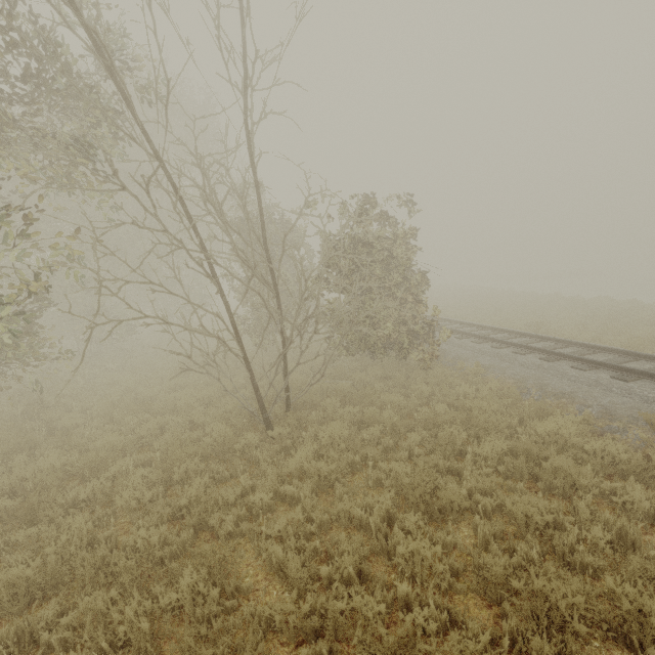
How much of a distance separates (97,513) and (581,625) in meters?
6.52

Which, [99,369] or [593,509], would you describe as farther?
[99,369]

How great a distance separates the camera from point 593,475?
515 centimetres

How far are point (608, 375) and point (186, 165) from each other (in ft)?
76.1

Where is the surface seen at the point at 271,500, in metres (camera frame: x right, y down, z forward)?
(-0.89, 2.77, 5.23)

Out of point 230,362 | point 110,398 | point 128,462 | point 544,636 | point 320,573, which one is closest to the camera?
point 544,636

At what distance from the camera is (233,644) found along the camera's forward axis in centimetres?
332

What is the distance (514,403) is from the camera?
8336 millimetres

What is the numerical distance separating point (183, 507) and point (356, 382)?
594 cm

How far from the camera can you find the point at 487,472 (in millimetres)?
5602

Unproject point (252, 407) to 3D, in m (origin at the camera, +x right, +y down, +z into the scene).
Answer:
(-1.90, 2.03, 8.29)

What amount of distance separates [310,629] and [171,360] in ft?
45.0

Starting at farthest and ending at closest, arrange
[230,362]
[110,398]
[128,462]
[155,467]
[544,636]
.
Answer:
[230,362] → [110,398] → [155,467] → [128,462] → [544,636]

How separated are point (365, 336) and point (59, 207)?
25.6 ft

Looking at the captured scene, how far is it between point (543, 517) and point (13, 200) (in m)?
20.1

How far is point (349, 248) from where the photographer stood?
30.6 feet

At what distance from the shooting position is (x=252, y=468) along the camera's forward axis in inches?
263

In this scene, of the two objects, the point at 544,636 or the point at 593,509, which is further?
the point at 593,509

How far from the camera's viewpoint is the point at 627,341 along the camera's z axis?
1155 centimetres

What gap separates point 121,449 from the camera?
747 centimetres

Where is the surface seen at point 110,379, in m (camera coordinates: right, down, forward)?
(-8.02, 1.91, 12.08)

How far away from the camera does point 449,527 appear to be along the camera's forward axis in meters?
4.49

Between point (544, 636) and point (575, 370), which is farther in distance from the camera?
point (575, 370)
